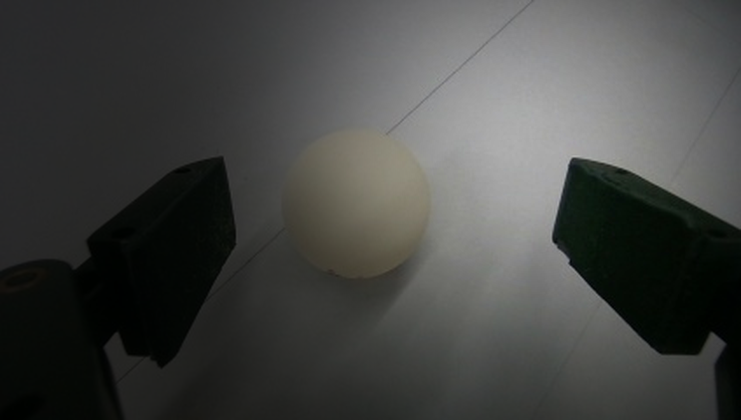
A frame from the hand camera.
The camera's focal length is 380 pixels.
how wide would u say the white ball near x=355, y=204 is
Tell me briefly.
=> The breadth of the white ball near x=355, y=204 is about 3.7 cm.
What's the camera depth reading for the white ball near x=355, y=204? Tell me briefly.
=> From the lens, the white ball near x=355, y=204 is about 8.5 cm away.
